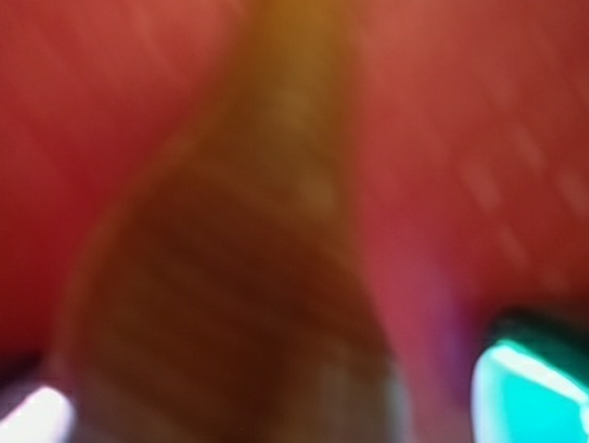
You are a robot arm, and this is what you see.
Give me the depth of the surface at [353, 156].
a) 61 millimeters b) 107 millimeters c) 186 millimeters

a

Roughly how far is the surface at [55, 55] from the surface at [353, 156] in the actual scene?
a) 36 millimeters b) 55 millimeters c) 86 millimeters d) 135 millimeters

a

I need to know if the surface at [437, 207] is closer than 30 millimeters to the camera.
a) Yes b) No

b

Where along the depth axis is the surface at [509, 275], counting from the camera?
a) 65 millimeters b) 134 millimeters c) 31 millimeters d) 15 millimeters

a

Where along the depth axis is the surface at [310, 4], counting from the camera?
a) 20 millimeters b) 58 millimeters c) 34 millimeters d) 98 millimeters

b

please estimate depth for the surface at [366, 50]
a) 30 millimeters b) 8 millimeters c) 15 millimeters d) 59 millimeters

d

